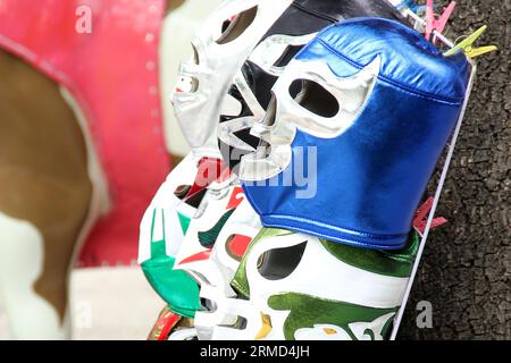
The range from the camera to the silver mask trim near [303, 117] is 1.52 m.
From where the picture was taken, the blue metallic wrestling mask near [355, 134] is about 1.51 m away.
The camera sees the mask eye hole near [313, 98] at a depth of 1.55 m.
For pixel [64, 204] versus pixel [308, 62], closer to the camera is pixel [308, 62].
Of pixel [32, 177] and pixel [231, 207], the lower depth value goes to pixel [231, 207].
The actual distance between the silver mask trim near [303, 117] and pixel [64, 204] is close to 0.73 m.
